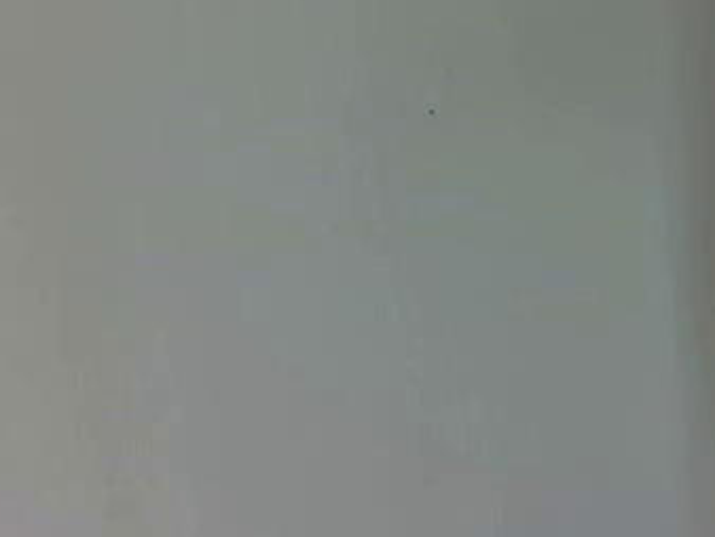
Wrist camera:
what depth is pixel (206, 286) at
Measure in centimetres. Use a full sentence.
Pixel (206, 286) sits 30.1 centimetres from the camera.
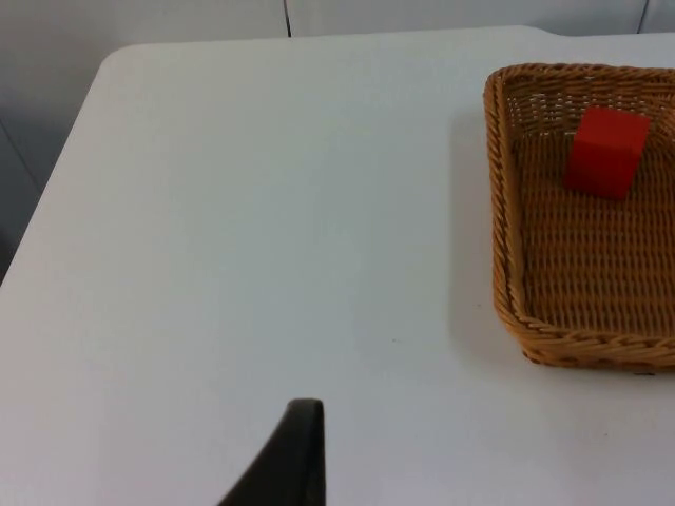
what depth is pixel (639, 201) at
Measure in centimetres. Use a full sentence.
Pixel (639, 201) sits 52.9 centimetres from the camera.
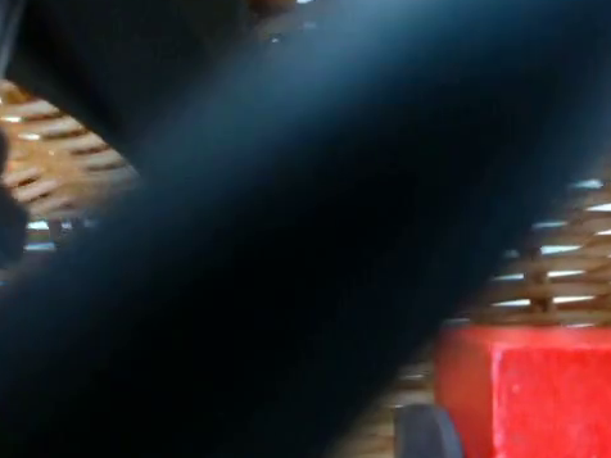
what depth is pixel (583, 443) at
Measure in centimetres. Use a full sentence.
Pixel (583, 443) sits 8.1 centimetres from the camera.
